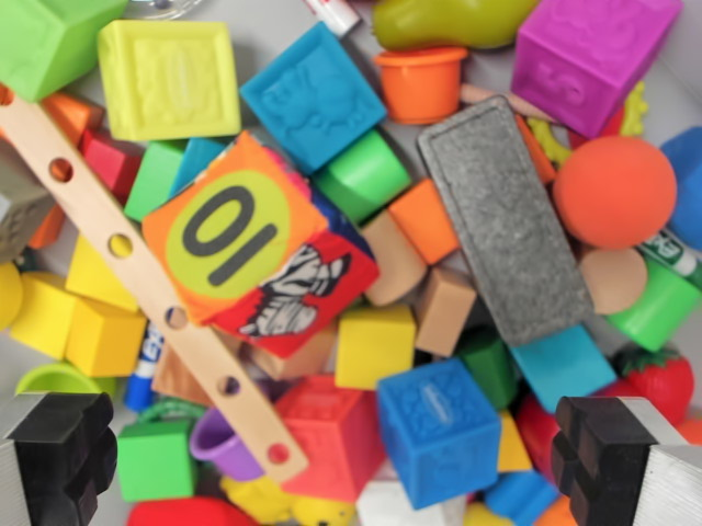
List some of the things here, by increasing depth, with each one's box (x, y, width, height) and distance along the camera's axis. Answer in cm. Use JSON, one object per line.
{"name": "purple rubber cube", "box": [512, 0, 171, 138], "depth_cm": 25.9}
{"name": "green rubber cube", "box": [0, 0, 128, 102], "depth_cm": 26.5}
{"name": "yellow rubber cube", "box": [98, 20, 143, 120], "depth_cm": 27.5}
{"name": "orange ball", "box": [554, 137, 123, 113], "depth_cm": 28.1}
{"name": "blue rubber cube", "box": [240, 23, 146, 151], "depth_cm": 28.4}
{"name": "orange toy cup", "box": [375, 47, 93, 78], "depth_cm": 29.5}
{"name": "blue rubber cube", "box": [377, 358, 124, 150], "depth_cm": 29.9}
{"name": "gray felt eraser", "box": [419, 96, 174, 250], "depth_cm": 29.9}
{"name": "wooden strip with holes", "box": [0, 93, 308, 388], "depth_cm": 31.6}
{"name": "yellow rubber cube", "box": [335, 305, 81, 85], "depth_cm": 33.2}
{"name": "blue rubber cube", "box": [511, 325, 105, 88], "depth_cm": 33.4}
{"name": "yellow rubber cube", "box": [66, 299, 81, 78], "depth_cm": 33.5}
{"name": "yellow rubber cube", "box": [66, 236, 72, 76], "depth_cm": 33.9}
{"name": "green rubber cube", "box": [456, 328, 62, 83], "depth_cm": 34.2}
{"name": "yellow rubber cube", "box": [10, 272, 68, 87], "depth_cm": 34.7}
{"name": "red toy strawberry", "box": [620, 348, 74, 77], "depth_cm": 34.7}
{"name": "yellow rubber cube", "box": [498, 410, 34, 63], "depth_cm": 35.8}
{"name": "green rubber cube", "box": [117, 420, 79, 82], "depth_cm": 36.2}
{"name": "purple toy cup", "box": [190, 408, 73, 74], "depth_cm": 36.9}

